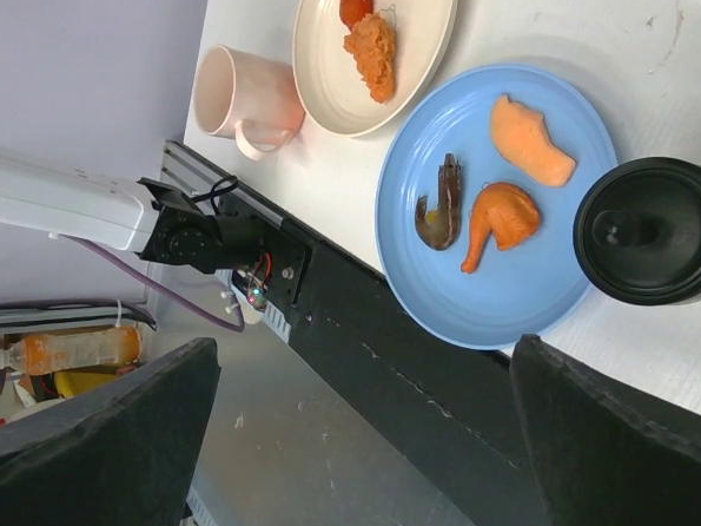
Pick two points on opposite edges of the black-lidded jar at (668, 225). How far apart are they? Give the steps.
Actual size ≈ 5.9 cm
Opposite edges: (654, 157), (684, 301)
Apparent size = √((684 - 654)² + (301 - 157)²) = 147 px
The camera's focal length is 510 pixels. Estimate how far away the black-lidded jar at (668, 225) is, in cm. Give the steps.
Depth = focal length × actual size / apparent size = 510 × 5.9 / 147 = 20.5 cm
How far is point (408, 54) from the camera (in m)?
0.431
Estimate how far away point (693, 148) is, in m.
0.288
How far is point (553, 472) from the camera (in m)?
0.118
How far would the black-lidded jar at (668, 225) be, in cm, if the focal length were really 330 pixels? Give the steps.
Depth = focal length × actual size / apparent size = 330 × 5.9 / 147 = 13.2 cm
